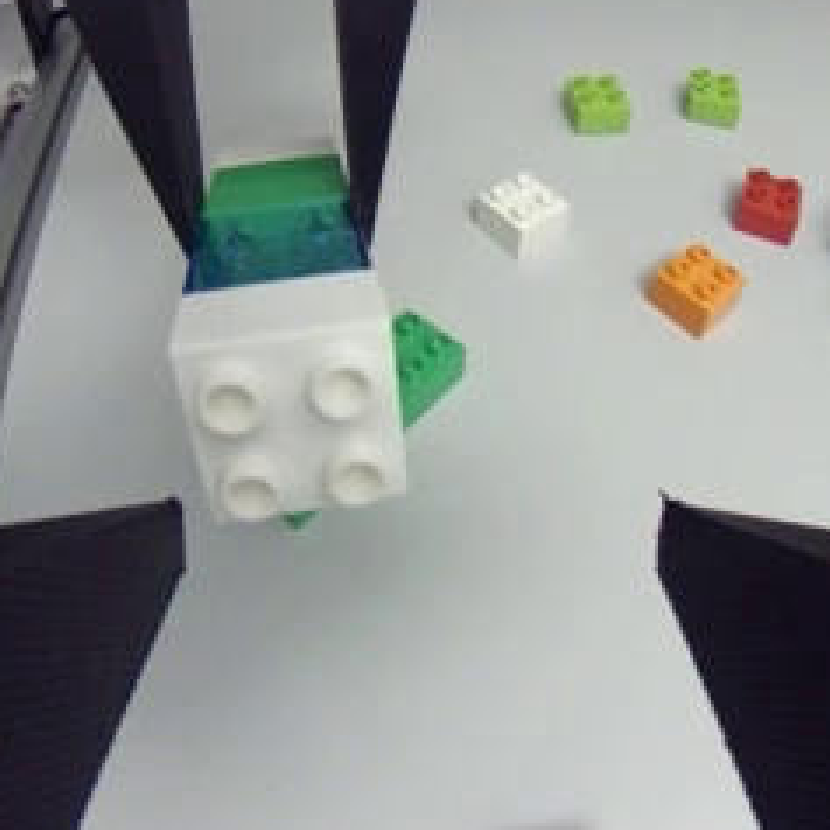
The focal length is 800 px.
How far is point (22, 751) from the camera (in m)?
0.064
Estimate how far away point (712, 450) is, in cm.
30.4
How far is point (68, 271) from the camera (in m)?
0.366
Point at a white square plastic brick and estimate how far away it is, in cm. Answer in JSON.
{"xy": [278, 351], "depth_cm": 10.7}
